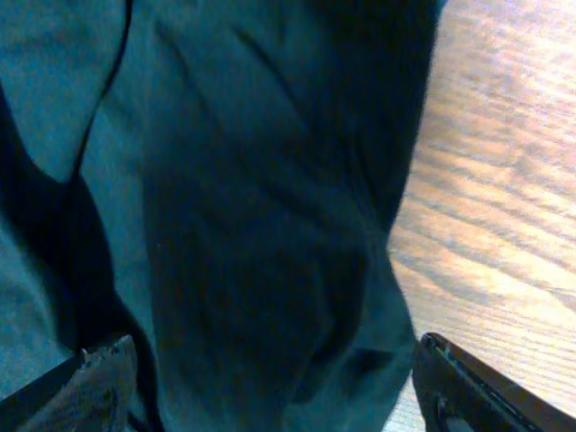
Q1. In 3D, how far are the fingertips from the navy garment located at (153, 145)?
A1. Approximately 9.6 cm.

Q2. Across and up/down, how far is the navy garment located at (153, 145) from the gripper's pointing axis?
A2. 4.8 cm left / 3.0 cm up.

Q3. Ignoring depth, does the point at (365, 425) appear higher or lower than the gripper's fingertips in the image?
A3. Lower.

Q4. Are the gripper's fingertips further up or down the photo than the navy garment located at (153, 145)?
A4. Down.

